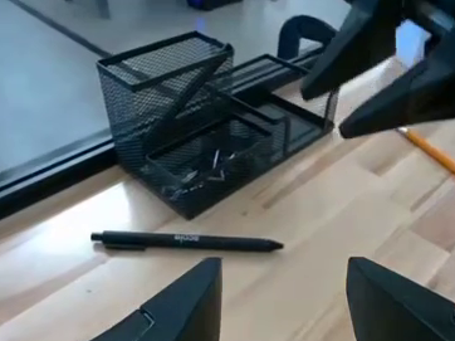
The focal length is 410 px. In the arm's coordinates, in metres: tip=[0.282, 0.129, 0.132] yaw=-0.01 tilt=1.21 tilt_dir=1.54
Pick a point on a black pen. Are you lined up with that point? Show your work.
Black pen: pixel (186, 240)
Where the gripper would land if lowered vertically: below the image
Gap right in the image ≈ -0.055 m
Gap up in the image ≈ 0.145 m
Image right, in the arm's axes = (cos(yaw), sin(yaw)) = (cos(-0.01), sin(-0.01)) = (1.000, -0.010)
Image up, in the arm's axes = (-sin(yaw), cos(yaw)) = (0.010, 1.000)
Move = gap right · image right + gap up · image up = -0.055 · (1.000, -0.010) + 0.145 · (0.010, 1.000) = (-0.054, 0.146) m
Target = tip + move = (0.282, 0.129) + (-0.054, 0.146) = (0.228, 0.275) m
Length of the move = √((-0.054)² + 0.146²) = 0.156 m
Lined up (within 0.02 m)? 0.156 ≥ 0.02, so no
